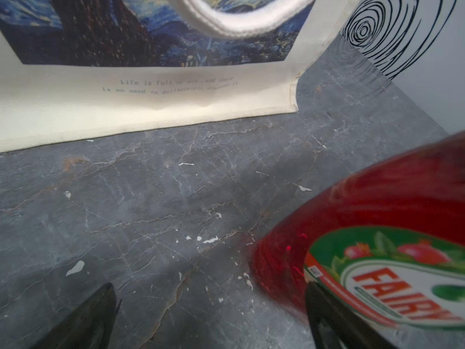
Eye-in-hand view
Horizontal and vertical move so the jaws point at the red bottle at pixel x=388, y=239? (Unit: inches) Answer: right: 2.7; up: 1.4
How far does the camera sit from the red bottle at pixel x=388, y=239? (Unit: inches) Digits only. Answer: 2.9
